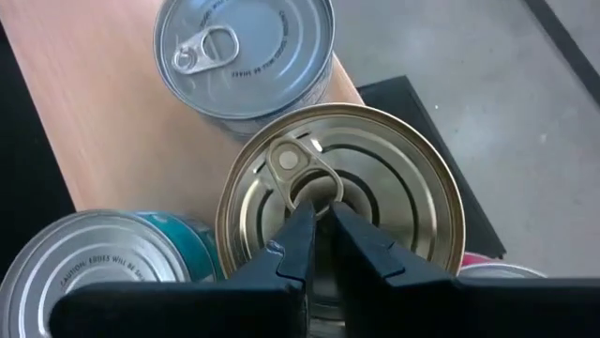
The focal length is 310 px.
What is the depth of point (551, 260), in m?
1.060
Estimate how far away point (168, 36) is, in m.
0.143
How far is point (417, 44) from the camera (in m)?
1.201
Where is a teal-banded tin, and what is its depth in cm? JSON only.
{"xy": [100, 245], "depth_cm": 13.0}
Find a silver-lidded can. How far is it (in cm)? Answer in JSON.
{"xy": [347, 141], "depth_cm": 11.1}
